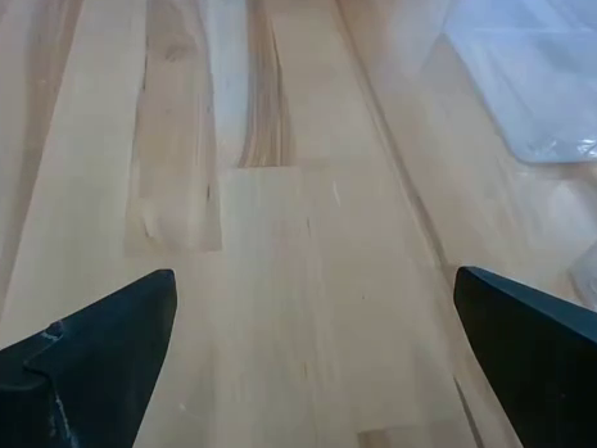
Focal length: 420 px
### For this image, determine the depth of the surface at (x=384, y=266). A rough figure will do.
192 mm

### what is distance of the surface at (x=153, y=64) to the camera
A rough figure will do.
253 mm

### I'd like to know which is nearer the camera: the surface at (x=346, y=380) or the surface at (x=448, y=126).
the surface at (x=346, y=380)

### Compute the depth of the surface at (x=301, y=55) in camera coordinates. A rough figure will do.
276 mm

